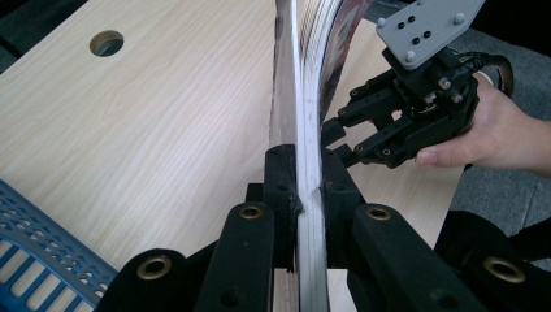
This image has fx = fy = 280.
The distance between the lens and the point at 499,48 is 1220 millimeters.
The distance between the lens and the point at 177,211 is 327 millimeters.
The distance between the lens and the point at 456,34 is 180 millimeters.
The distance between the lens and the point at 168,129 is 366 millimeters.
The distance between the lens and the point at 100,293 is 241 millimeters.
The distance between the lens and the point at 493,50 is 1220 millimeters.
